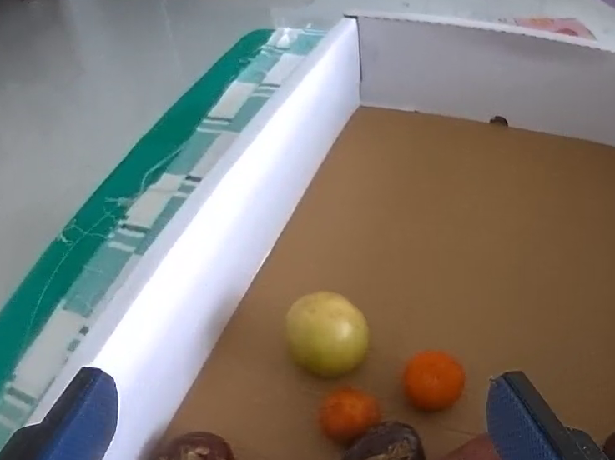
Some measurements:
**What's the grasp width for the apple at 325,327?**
0.046 m

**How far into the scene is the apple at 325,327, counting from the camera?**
0.274 m

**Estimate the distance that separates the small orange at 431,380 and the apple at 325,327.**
0.065 m

